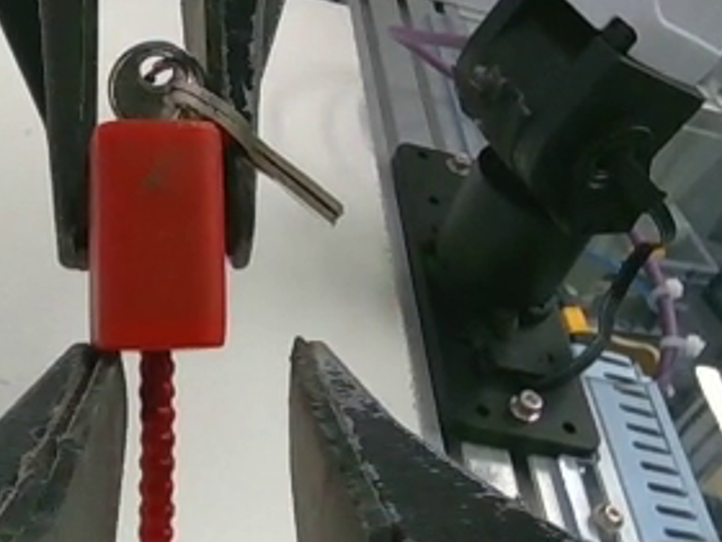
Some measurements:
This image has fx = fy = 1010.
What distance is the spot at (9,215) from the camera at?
42.1 centimetres
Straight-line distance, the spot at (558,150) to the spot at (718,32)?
7.1 centimetres
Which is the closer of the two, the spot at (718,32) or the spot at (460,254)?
the spot at (718,32)
